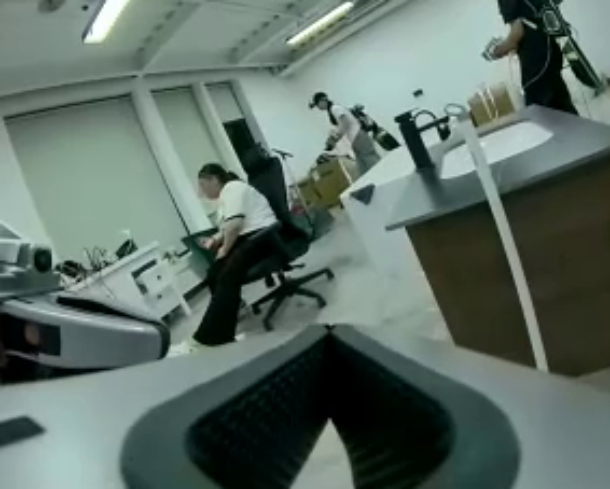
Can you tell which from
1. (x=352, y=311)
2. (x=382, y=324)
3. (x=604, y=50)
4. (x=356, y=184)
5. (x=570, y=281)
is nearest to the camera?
(x=570, y=281)

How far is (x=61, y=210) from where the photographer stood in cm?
278.0

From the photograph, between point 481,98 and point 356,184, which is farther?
point 481,98

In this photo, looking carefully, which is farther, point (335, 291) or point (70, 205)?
point (70, 205)

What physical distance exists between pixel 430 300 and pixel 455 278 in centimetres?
105.1

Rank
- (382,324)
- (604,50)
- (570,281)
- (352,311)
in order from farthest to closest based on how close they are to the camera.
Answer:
(604,50)
(352,311)
(382,324)
(570,281)

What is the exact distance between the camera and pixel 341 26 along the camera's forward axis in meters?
4.008

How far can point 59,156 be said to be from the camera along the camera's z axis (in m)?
2.797

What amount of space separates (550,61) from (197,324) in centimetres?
322.9

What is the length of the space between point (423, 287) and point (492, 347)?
1101 mm

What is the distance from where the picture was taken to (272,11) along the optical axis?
128.93 inches

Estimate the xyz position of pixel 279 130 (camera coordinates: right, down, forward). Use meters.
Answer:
(-0.474, -1.950, 5.396)

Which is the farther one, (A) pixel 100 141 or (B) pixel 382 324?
(A) pixel 100 141

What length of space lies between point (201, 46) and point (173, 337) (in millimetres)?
3367

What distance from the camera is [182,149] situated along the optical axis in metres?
3.909

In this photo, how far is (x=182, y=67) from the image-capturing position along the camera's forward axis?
362.2cm

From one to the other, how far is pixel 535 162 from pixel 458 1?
4719 mm

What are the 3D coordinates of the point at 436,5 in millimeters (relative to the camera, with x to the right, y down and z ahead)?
(1875, -3359, 3595)

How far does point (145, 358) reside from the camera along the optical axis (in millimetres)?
196

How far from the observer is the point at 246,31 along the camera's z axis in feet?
12.106

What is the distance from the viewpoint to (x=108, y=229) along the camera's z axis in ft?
10.284

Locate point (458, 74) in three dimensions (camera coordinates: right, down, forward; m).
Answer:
(2.211, -2.381, 3.926)

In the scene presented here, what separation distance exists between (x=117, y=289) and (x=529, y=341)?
285.8cm
